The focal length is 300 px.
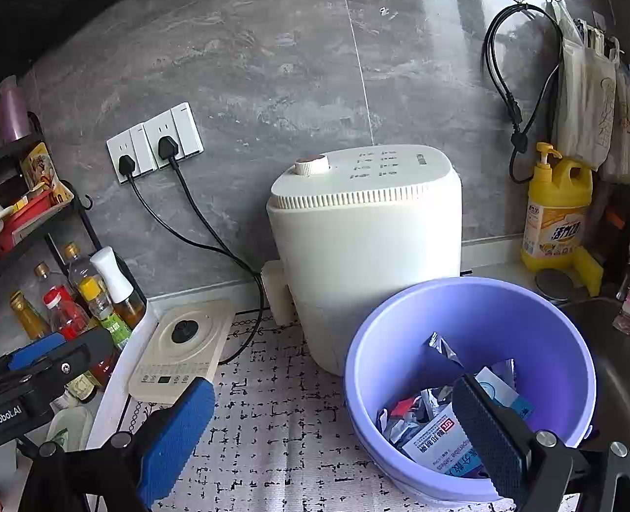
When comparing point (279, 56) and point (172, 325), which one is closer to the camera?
point (279, 56)

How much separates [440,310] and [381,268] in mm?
72

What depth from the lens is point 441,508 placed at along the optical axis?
203 millimetres

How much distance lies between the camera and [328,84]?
394 millimetres

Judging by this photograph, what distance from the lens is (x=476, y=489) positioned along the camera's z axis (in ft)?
0.350

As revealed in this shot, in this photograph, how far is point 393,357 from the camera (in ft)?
0.880

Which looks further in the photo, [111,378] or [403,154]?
[111,378]

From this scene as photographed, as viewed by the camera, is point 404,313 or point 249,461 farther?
point 249,461

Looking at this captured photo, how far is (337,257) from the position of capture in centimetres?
27.2

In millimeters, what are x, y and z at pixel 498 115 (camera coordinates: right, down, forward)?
(297, -244, 395)

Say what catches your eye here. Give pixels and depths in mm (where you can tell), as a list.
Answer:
- yellow detergent bottle (558, 210): 386 mm
- steel sink (626, 376)
- purple plastic bin (543, 318): 203 mm
- white air fryer (366, 249): 260 mm

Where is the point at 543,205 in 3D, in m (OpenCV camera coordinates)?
(0.378, -0.098, 0.394)

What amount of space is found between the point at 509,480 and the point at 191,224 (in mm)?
544

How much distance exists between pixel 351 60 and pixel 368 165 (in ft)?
0.657

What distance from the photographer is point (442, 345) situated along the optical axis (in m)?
0.274

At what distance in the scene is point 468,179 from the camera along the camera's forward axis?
0.457 m

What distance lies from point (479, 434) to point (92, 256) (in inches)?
24.72

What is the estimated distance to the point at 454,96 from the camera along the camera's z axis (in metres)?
0.389
